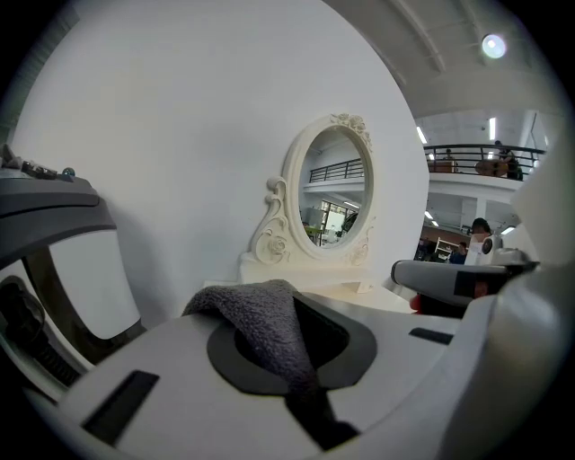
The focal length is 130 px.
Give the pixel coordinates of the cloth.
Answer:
[261, 322]

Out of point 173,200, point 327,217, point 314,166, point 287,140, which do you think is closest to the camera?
point 173,200

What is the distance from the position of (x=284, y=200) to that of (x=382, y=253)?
2.766ft

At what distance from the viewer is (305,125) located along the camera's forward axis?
446mm

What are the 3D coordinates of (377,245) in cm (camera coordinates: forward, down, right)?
(79.5, 10.7, 59.7)

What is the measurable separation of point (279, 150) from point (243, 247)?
0.38 metres

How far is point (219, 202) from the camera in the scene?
41.7cm

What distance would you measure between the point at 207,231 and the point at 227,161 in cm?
24.2

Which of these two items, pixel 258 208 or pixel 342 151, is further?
pixel 342 151

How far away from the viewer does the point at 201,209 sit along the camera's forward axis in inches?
15.68

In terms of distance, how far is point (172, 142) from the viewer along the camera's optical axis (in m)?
0.30

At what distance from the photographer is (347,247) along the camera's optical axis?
65.5 cm

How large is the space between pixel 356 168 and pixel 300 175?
1.156 feet

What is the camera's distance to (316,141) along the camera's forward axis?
1.645 ft

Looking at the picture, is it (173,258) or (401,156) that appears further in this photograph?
(401,156)

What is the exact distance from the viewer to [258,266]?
1.582 feet

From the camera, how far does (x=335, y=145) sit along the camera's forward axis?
54.6 cm

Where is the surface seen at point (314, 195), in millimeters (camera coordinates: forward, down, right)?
(557, -144, 114)
